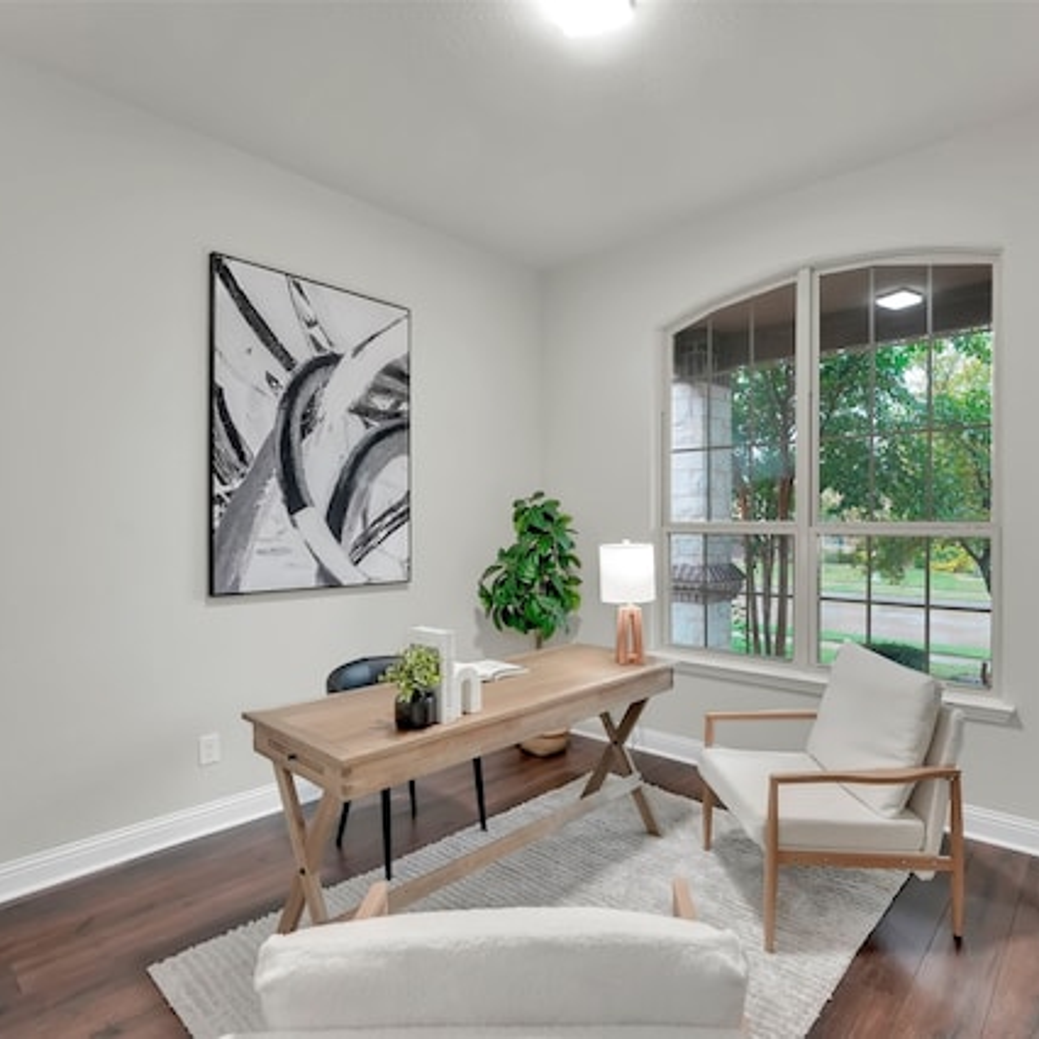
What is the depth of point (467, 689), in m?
2.247
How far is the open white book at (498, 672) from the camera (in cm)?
272.3
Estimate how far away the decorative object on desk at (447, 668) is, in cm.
215.0
